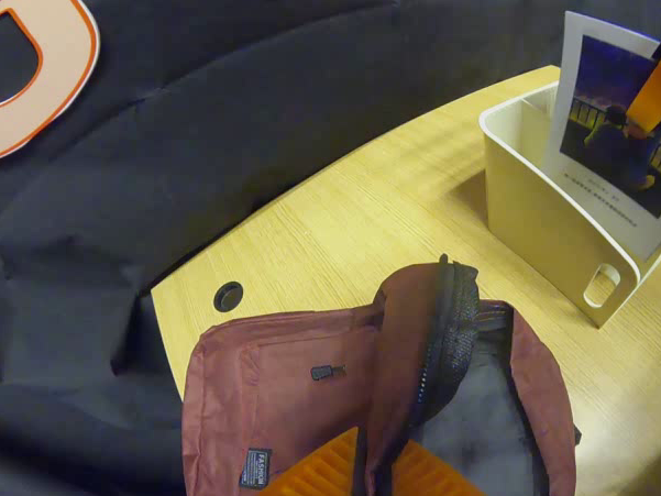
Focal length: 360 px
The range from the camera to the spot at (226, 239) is 61.2 cm.
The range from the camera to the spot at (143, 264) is 53.7 cm.
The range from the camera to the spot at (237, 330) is 38.1 cm.
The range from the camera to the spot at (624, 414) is 25.1 cm.
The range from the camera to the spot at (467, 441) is 24.7 cm.
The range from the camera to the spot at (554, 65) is 69.6 cm.
